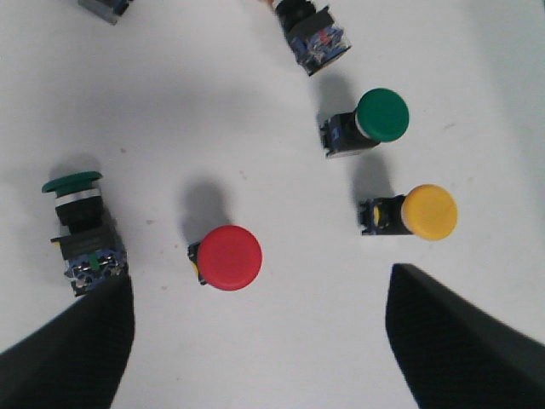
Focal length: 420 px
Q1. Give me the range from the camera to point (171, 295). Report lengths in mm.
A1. It's roughly 307 millimetres from the lens.

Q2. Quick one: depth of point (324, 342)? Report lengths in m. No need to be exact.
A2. Point (324, 342) sits about 0.33 metres away.

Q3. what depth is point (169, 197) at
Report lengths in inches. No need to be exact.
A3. Looks like 12 inches.

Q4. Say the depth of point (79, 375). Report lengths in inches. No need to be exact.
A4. Estimated at 3 inches.

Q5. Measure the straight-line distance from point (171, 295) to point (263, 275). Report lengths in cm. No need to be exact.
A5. Around 7 centimetres, point to point.

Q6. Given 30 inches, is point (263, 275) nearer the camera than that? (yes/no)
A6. Yes.

